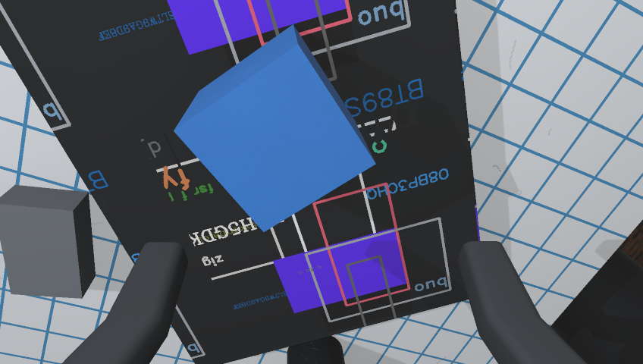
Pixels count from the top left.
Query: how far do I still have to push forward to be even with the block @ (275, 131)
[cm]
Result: 2
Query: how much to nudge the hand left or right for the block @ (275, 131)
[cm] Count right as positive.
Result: -1
